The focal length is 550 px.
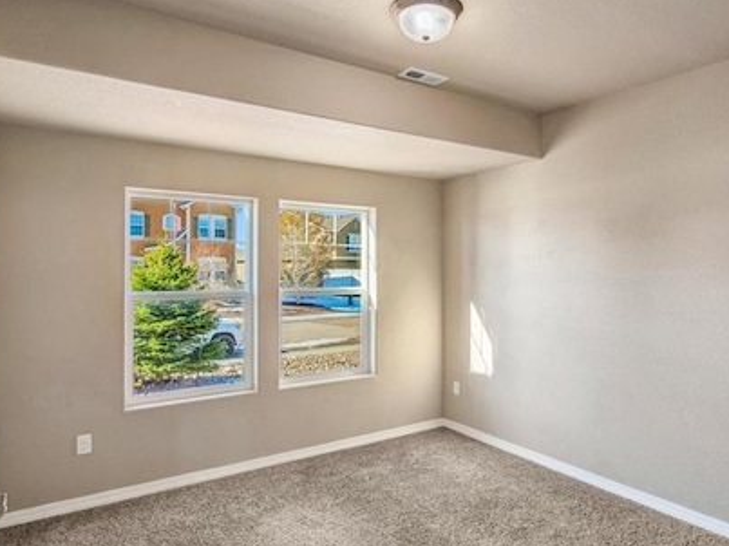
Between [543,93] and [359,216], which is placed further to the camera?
[359,216]

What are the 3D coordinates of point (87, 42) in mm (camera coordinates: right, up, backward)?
(-1168, 987, -2452)

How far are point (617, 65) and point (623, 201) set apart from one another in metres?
0.86

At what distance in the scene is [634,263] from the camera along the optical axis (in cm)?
336

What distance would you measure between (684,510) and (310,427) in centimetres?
262

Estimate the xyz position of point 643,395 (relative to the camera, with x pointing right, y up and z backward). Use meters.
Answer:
(1.74, -0.76, -3.32)

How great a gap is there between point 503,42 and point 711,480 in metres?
2.66

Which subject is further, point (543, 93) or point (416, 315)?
point (416, 315)

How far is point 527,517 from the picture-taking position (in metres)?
3.18

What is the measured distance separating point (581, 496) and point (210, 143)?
131 inches

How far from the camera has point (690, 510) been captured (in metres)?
3.07

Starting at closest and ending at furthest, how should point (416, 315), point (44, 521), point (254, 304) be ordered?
point (44, 521) < point (254, 304) < point (416, 315)

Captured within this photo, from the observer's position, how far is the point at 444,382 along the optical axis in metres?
5.08

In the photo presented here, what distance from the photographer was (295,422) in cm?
432

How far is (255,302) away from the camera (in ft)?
13.7

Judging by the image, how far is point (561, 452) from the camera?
3878 millimetres

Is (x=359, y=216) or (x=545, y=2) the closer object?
(x=545, y=2)

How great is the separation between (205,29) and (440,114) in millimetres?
1478

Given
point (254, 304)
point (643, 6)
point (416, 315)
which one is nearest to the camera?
point (643, 6)

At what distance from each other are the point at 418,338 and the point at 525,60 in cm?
269

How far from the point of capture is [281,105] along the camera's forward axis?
2.92m

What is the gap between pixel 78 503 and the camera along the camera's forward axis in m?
3.54

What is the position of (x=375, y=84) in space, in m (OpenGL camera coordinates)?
(0.08, 1.11, -3.23)
